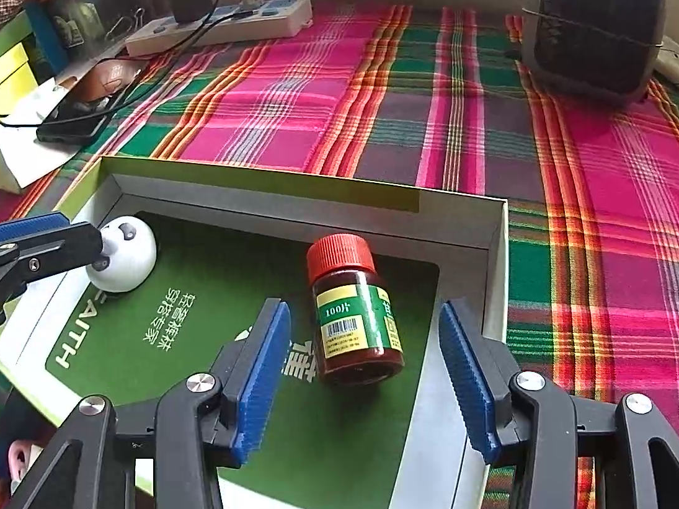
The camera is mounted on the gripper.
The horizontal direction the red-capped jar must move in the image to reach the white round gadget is left.
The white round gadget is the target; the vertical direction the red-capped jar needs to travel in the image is up.
